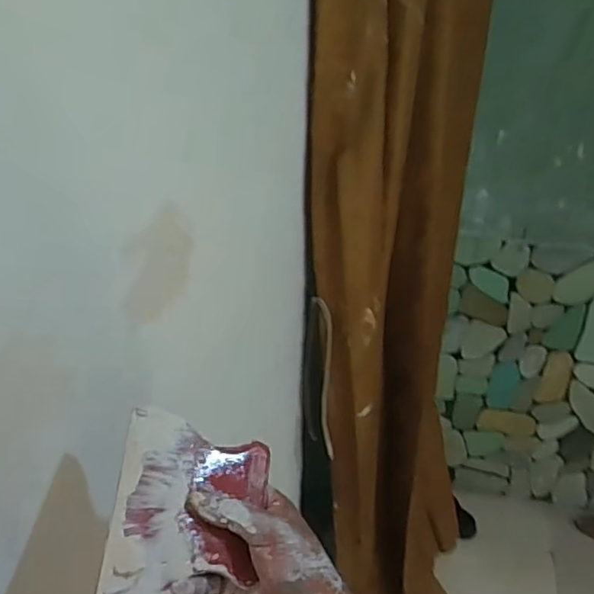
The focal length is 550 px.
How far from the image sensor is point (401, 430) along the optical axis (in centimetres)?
121.3

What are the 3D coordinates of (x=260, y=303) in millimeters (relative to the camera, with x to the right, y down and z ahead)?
(-54, 9, 824)

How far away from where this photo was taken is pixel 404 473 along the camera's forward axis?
4.081 feet

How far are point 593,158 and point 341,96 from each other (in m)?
0.941

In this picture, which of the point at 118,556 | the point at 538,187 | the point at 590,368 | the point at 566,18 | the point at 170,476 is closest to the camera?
the point at 118,556

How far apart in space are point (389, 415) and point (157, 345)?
0.770 metres

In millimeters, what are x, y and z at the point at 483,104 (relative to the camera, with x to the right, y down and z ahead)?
(486, -504, 1437)

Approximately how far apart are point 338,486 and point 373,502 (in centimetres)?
27.5

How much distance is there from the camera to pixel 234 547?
378 mm

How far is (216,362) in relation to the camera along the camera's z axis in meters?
0.788

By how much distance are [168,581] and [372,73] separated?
64.5cm

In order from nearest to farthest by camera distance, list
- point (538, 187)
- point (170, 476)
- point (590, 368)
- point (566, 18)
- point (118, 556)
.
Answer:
point (118, 556)
point (170, 476)
point (566, 18)
point (538, 187)
point (590, 368)

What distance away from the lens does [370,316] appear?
2.815 feet

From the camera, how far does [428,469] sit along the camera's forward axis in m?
1.697

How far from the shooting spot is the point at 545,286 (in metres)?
1.573

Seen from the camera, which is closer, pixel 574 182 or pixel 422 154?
pixel 422 154

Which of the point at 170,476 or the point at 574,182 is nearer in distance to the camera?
the point at 170,476

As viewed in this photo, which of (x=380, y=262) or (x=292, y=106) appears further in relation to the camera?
(x=380, y=262)

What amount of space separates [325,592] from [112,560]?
0.137m

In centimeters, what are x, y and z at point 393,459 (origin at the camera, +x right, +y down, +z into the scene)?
(21.9, 36.8, 124.6)

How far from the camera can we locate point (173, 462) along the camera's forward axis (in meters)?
0.391

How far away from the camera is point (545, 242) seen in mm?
1526

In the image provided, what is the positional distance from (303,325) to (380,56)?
0.414 metres
